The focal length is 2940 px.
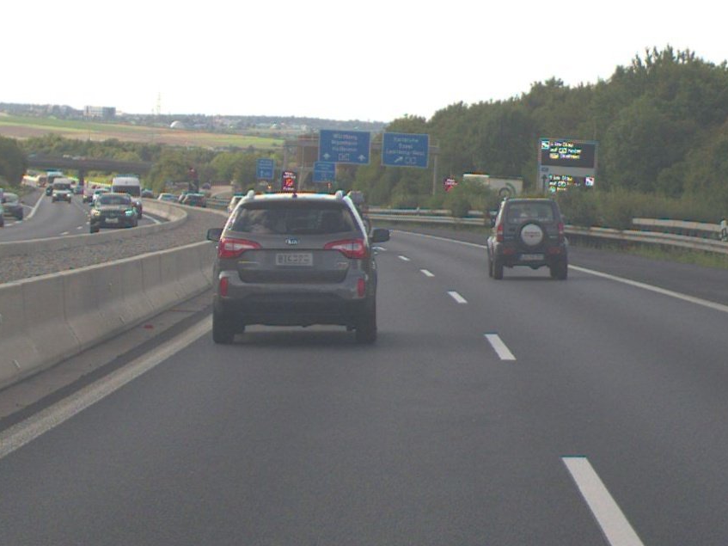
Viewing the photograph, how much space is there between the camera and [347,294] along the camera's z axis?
31262 mm

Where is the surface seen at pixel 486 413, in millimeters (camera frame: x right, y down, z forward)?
(926, 1045, 22111)

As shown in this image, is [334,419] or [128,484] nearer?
[128,484]

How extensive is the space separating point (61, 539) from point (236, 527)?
0.93 meters

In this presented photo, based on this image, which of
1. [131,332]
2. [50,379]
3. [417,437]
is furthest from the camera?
[131,332]

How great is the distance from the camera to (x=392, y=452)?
18475mm

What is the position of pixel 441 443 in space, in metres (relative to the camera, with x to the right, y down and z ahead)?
(0.51, 1.11, 19.29)

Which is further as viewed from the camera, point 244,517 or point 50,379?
point 50,379

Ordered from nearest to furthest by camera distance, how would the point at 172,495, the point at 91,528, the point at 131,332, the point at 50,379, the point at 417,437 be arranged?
the point at 91,528 < the point at 172,495 < the point at 417,437 < the point at 50,379 < the point at 131,332

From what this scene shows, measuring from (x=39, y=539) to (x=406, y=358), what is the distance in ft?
51.4

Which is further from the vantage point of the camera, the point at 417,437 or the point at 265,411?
the point at 265,411

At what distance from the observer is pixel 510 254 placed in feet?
201

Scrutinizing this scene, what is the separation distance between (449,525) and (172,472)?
3.16 metres

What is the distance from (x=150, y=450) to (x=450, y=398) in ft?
18.3

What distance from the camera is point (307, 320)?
31.8 metres

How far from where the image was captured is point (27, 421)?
20.9m

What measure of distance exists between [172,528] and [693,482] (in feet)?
12.1

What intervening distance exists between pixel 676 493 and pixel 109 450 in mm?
4077

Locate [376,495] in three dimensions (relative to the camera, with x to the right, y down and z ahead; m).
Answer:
(0.07, 1.16, 15.48)

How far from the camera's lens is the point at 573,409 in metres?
22.6

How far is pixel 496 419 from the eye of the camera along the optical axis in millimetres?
21417

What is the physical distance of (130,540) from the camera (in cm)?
1352

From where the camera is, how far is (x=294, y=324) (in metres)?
31.8
